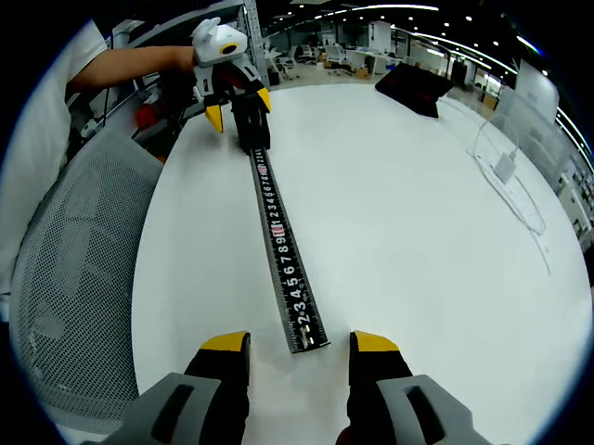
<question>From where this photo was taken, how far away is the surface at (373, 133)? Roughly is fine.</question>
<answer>10 inches.</answer>
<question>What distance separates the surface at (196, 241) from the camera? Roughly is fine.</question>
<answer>7 inches.</answer>
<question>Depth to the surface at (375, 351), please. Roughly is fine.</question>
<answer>3 inches.</answer>
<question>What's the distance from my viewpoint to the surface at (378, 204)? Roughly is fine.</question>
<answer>7 inches.</answer>
